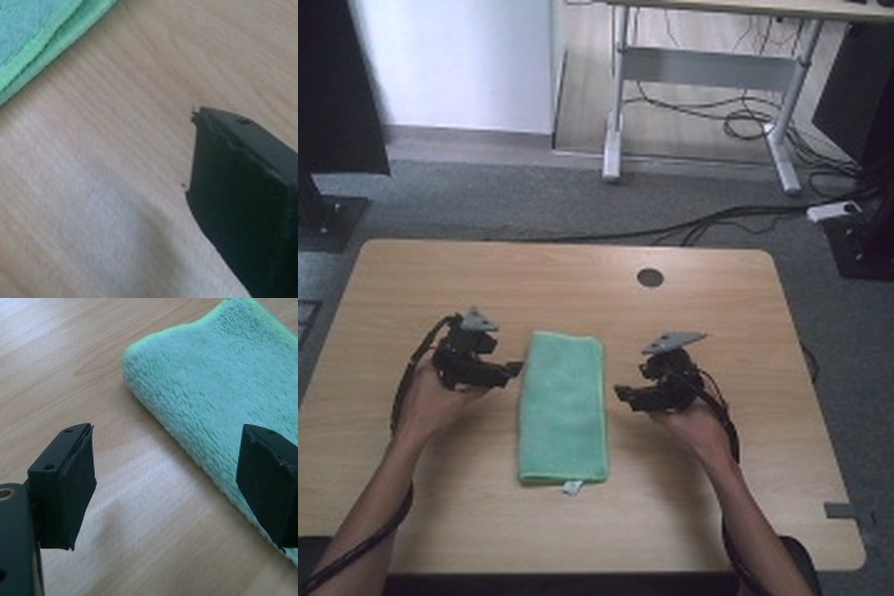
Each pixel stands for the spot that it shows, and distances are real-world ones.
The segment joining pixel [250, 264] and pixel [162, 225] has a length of 2in.
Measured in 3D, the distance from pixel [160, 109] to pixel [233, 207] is 3in.
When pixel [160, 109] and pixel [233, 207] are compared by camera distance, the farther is pixel [160, 109].
